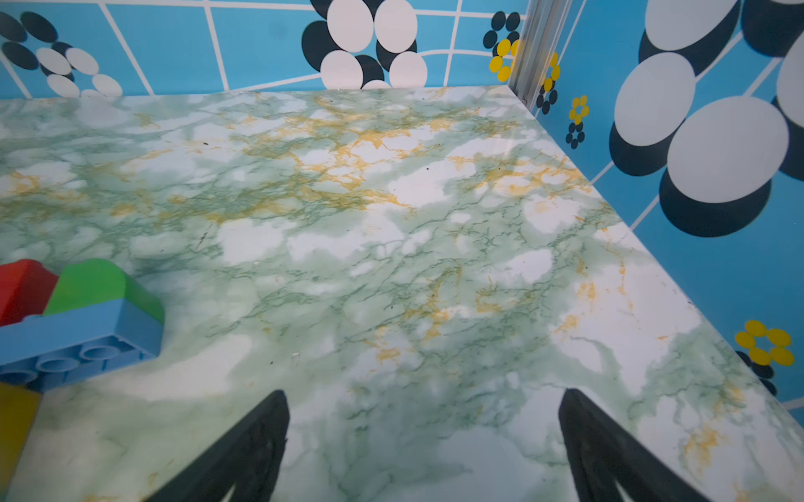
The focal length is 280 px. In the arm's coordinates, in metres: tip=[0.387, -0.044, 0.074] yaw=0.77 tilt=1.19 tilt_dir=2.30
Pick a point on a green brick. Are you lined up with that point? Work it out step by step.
Green brick: pixel (93, 281)
Where the gripper would land if lowered straight down: (408, 437)
Gap right in the image ≈ -0.159 m
Gap up in the image ≈ 0.053 m
Image right, in the arm's axes = (cos(yaw), sin(yaw)) = (cos(0.77), sin(0.77)) = (0.718, 0.696)
Image up, in the arm's axes = (-sin(yaw), cos(yaw)) = (-0.696, 0.718)
Move = gap right * image right + gap up * image up = -0.159 * (0.718, 0.696) + 0.053 * (-0.696, 0.718) = (-0.151, -0.073) m
Goal = tip + move = (0.387, -0.044) + (-0.151, -0.073) = (0.236, -0.117) m
Length of the move = sqrt((-0.151)^2 + (-0.073)^2) = 0.168 m
Lined up (within 0.02 m)? 0.168 >= 0.02, so no
